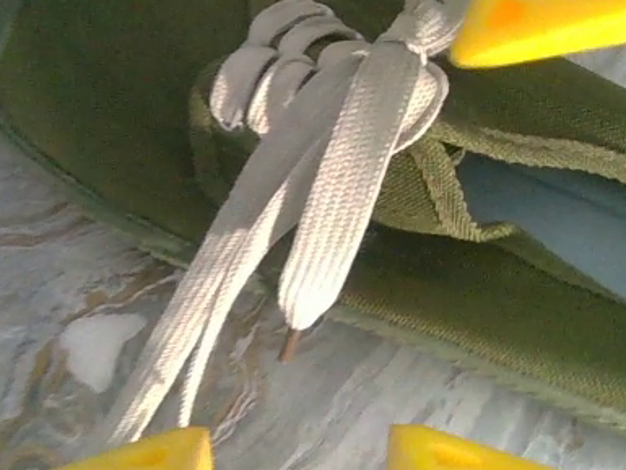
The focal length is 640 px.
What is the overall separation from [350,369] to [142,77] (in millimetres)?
92

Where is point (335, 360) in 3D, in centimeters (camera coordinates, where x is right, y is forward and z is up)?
(0.6, 17.0, -3.3)

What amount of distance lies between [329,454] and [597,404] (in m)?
0.064

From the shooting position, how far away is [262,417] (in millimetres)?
163

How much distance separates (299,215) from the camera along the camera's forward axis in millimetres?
130

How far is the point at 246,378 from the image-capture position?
166 mm

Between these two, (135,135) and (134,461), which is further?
(135,135)

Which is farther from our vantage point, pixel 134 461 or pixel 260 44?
pixel 260 44

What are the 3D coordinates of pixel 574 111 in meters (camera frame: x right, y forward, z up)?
(0.061, 0.149, 0.029)

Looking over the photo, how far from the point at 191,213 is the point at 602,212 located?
0.326 feet

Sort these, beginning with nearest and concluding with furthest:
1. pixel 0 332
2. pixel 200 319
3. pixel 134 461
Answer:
1. pixel 134 461
2. pixel 200 319
3. pixel 0 332

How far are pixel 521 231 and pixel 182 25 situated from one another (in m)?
0.096

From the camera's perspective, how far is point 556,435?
17.1cm

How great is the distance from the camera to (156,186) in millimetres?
147

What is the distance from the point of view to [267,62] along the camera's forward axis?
13.8 cm

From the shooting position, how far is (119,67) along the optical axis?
0.506 ft

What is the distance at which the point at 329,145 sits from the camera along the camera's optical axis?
0.119 metres

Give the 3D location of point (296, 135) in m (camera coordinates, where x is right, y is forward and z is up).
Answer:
(-0.003, 0.126, 0.020)

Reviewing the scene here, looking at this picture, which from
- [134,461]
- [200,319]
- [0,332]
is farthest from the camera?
[0,332]

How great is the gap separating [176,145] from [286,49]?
0.036 meters

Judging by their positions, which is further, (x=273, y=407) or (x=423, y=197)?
(x=273, y=407)

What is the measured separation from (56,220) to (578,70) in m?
0.140

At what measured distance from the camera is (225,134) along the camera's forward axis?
0.495 feet
